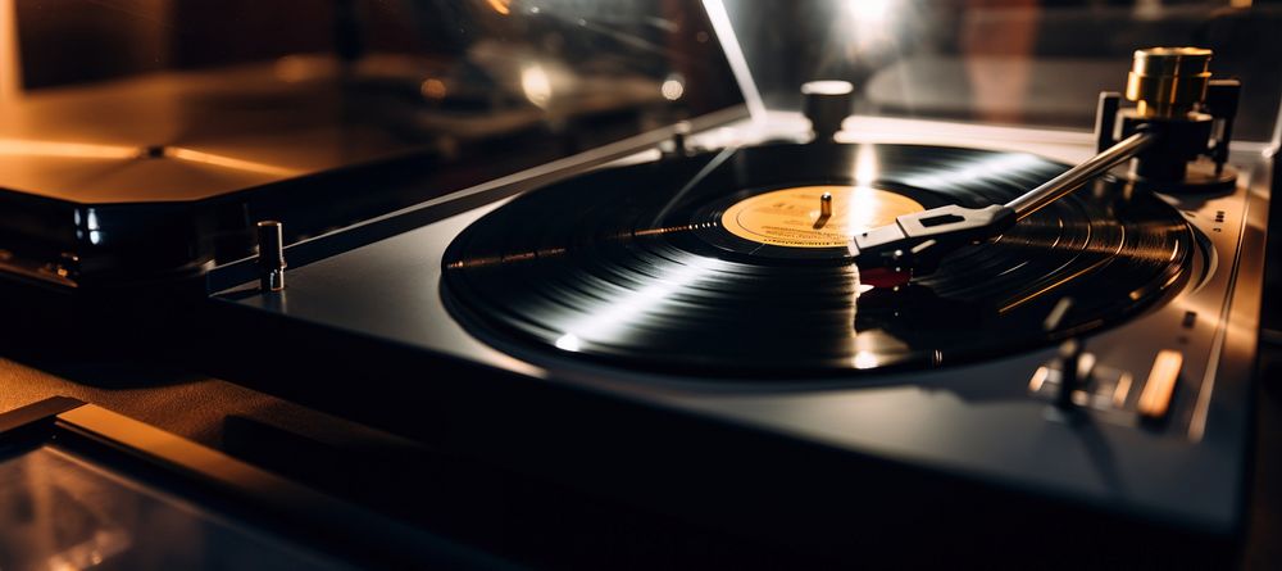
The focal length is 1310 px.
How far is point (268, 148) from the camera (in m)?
0.590
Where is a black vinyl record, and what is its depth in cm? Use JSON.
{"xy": [796, 268], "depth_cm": 49.8}
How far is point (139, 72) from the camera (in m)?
0.554
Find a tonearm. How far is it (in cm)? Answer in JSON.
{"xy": [1142, 140], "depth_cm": 57.8}
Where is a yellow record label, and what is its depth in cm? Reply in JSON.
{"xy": [809, 214], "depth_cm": 60.9}
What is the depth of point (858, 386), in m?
0.405
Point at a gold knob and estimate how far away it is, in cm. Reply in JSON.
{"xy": [1168, 80], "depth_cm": 58.9}
